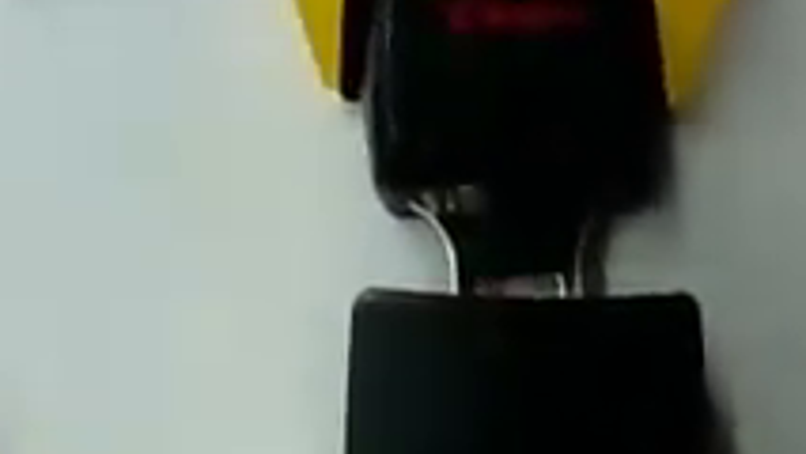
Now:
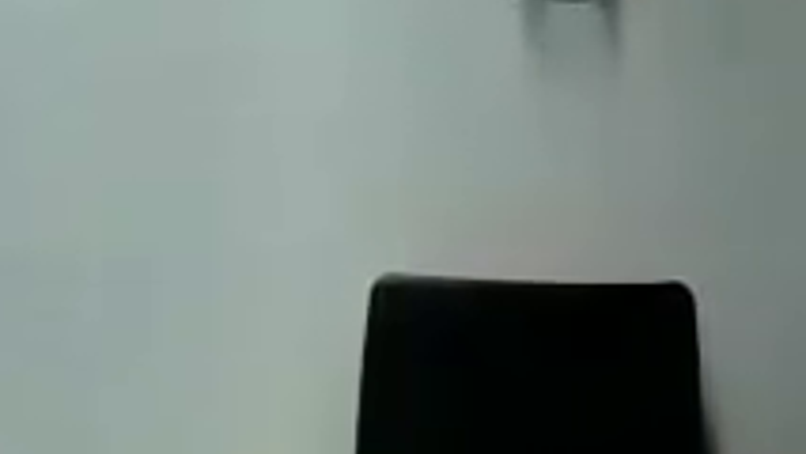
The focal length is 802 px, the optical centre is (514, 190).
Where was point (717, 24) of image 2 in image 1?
[121, 116]
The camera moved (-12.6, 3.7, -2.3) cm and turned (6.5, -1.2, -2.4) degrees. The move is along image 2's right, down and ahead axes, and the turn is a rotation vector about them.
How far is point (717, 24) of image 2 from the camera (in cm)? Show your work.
Match in image 1: (121, 116)
Lens distortion: too large to triangulate
Estimated depth ≈ 18.0 cm
